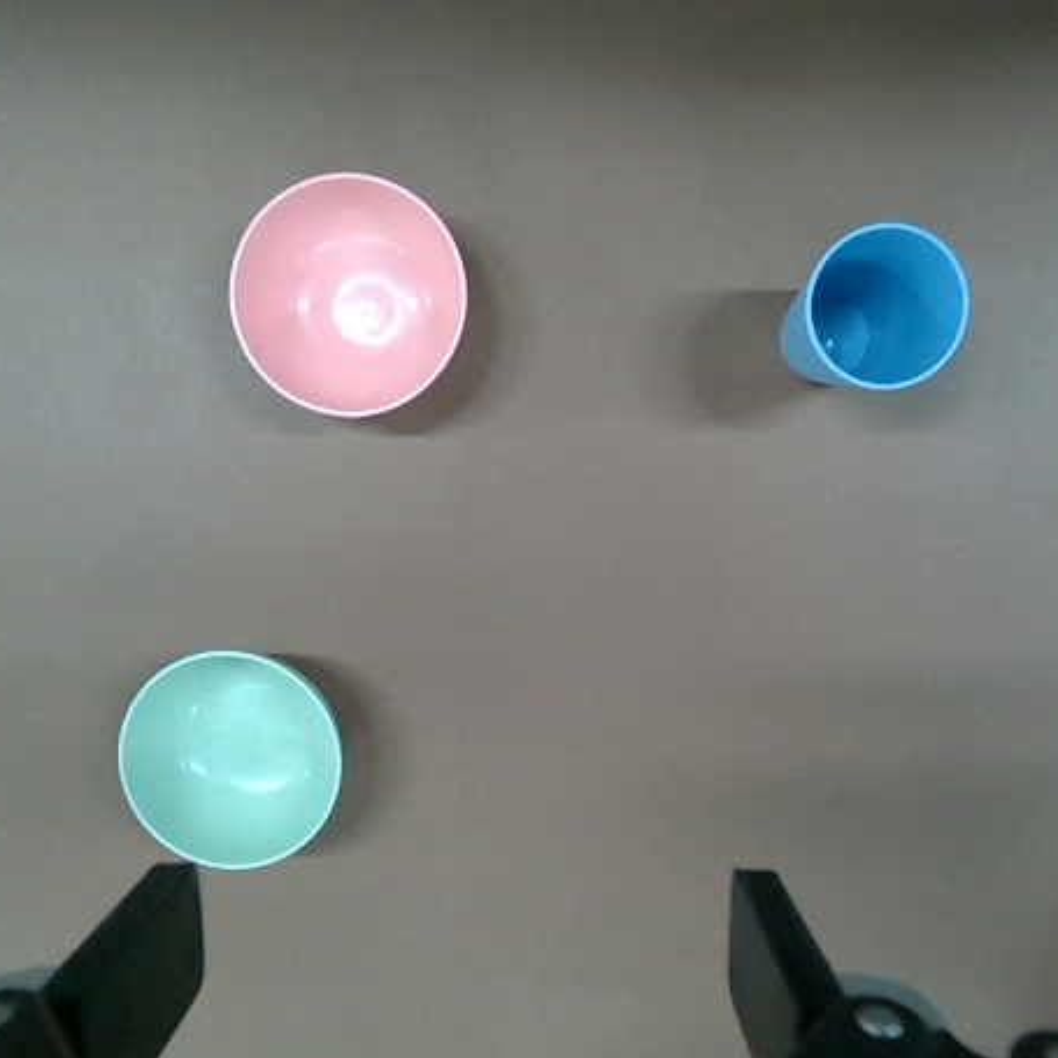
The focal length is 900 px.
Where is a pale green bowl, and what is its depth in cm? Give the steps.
Location: (229, 759)
Endpoints: (119, 760), (342, 760)
Apparent size = 342 − 119 = 223 px
Physical size ≈ 13.3 cm
Distance = focal length × physical size / apparent size = 900 × 13.3 / 223 = 53.7 cm
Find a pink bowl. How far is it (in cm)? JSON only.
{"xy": [349, 291], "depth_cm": 55.0}
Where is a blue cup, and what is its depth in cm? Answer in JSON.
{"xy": [882, 308], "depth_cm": 52.8}
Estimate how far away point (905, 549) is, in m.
0.567
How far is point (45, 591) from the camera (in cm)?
58.2
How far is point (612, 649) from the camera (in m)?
0.577
